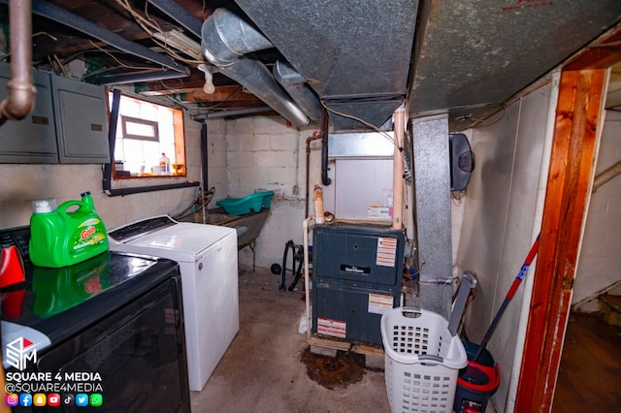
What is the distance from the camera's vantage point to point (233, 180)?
377cm

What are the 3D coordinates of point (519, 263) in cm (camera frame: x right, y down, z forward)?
(121, 33, 149)

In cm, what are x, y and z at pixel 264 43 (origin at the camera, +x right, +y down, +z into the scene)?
(-20, -71, 113)

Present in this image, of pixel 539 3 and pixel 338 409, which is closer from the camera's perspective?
pixel 539 3

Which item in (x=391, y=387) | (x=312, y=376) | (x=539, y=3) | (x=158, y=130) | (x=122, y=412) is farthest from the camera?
(x=158, y=130)

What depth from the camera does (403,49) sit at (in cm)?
102

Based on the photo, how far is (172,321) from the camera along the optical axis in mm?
1311

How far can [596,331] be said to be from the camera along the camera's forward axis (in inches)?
94.6

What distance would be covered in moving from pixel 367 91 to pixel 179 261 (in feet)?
4.94

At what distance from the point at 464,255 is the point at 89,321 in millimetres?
2872

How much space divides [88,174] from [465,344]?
3034mm

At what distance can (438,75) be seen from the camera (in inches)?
46.4

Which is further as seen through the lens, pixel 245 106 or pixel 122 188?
pixel 245 106

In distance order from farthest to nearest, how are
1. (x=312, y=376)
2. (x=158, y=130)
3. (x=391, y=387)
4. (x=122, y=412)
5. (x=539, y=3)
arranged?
(x=158, y=130) > (x=312, y=376) > (x=391, y=387) > (x=122, y=412) > (x=539, y=3)

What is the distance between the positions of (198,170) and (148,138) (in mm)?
714

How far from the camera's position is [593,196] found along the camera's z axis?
8.21ft

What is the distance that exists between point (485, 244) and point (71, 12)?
9.93 ft

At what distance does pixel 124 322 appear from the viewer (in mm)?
1021

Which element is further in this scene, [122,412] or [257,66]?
[257,66]

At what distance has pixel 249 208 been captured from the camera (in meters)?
3.24

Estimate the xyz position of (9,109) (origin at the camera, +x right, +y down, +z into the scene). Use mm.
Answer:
(-599, -194, 514)

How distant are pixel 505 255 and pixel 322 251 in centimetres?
123

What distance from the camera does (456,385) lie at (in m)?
1.52
